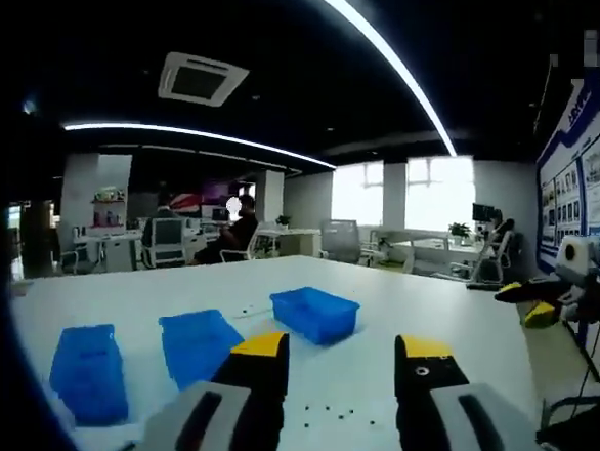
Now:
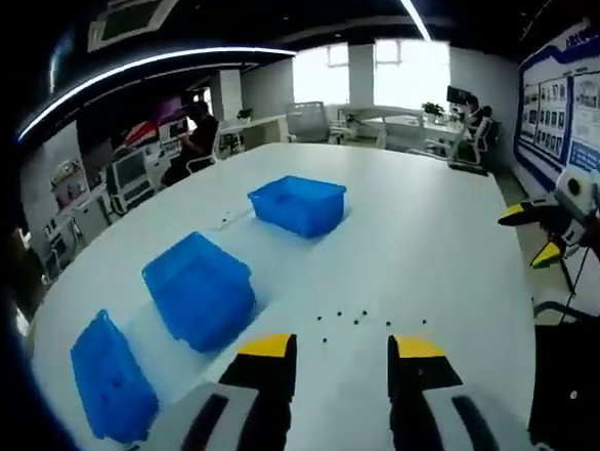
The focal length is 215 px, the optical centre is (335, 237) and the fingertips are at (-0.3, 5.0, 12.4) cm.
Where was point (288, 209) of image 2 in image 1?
[303, 316]
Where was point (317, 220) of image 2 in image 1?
[328, 330]
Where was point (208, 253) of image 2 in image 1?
[222, 331]
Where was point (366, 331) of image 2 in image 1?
[350, 426]
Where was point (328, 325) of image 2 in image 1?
[315, 415]
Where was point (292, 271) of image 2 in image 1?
[295, 367]
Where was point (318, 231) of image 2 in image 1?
[328, 340]
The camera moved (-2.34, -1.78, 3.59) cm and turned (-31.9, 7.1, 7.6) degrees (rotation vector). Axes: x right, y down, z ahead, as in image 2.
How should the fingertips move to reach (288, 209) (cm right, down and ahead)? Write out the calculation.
In image 1: (303, 316)
Lens distortion: too large to triangulate
Depth by eye ~ 35.2 cm
Right of the camera ~ -7.9 cm
Down from the camera ~ -4.7 cm
From the fingertips = (right, down, depth) - fingertips = (-7.9, -4.7, 35.2) - (-0.3, 5.0, 12.4) = (-7.6, -9.7, 22.8) cm
Between the fingers? no
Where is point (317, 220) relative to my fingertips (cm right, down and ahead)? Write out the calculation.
In image 1: (328, 330)
Lens distortion: too large to triangulate
Depth by eye ~ 35.7 cm
Right of the camera = (x - centre x) * depth / focal length = (317 - 335) * 35.7 / 215 = -3.0 cm
Down from the camera = (y - centre y) * depth / focal length = (220 - 237) * 35.7 / 215 = -2.8 cm
From the fingertips = (right, down, depth) - fingertips = (-3.0, -2.8, 35.7) - (-0.3, 5.0, 12.4) = (-2.7, -7.8, 23.3) cm
Between the fingers? no
